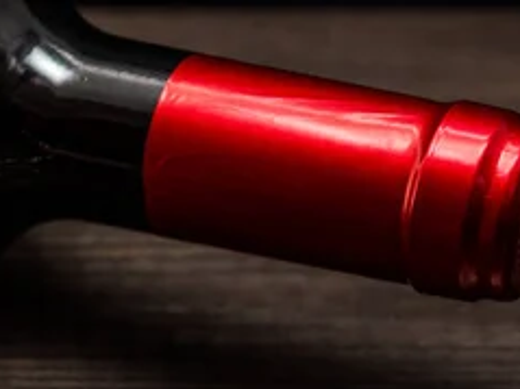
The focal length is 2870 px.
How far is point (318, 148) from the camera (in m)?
0.44
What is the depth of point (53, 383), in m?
0.49
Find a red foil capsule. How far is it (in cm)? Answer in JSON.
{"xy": [353, 179], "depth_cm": 43.9}
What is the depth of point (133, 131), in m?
0.47
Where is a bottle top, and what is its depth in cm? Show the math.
Position in the image: (484, 205)
Endpoints: (457, 296), (510, 114)
Span in pixels = √((510 - 457)² + (296 - 114)²) = 190 px
Physical span ≈ 2.9 cm
Depth = focal length · physical span / span in pixels = 2870 · 2.9 / 190 = 43.8 cm
